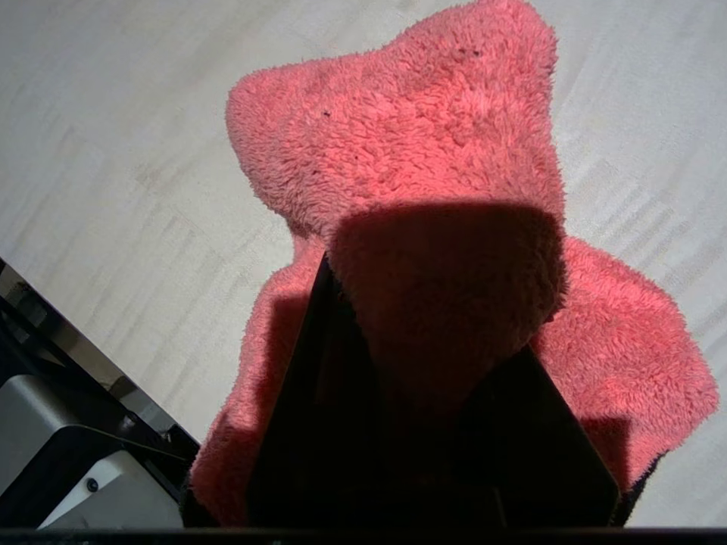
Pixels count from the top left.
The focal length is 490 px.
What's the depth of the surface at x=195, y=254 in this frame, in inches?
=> About 8.2 inches.
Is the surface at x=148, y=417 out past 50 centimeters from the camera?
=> No.
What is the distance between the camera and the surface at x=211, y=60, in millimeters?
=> That's 209 millimeters.
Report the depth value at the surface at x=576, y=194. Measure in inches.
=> About 7.7 inches.
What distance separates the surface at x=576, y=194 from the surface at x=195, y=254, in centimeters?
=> Around 15.9 centimeters, point to point.
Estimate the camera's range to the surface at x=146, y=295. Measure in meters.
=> Around 0.210 meters.
